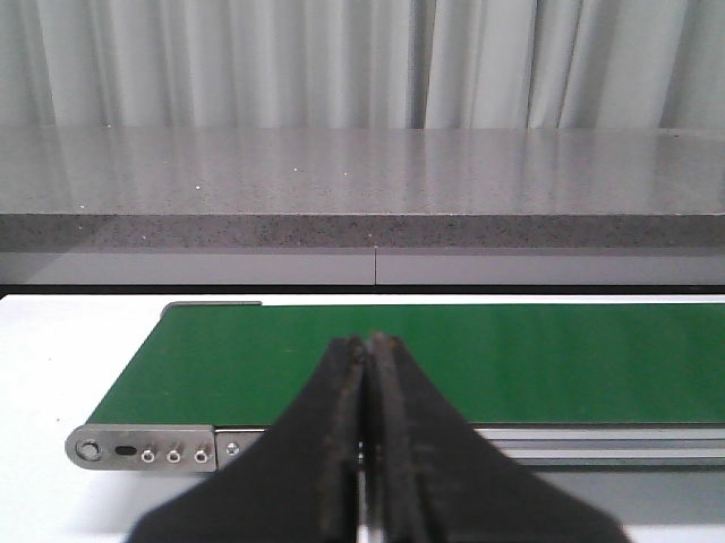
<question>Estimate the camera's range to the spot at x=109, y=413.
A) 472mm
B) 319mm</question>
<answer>B</answer>
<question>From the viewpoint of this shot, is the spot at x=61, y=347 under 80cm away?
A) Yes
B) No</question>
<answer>A</answer>
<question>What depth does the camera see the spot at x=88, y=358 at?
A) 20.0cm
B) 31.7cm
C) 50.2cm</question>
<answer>C</answer>
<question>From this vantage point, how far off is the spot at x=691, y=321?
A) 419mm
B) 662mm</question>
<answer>A</answer>
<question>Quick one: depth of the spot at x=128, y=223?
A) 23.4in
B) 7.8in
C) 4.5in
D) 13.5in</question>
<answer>A</answer>
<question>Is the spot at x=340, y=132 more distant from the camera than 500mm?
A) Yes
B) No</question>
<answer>A</answer>
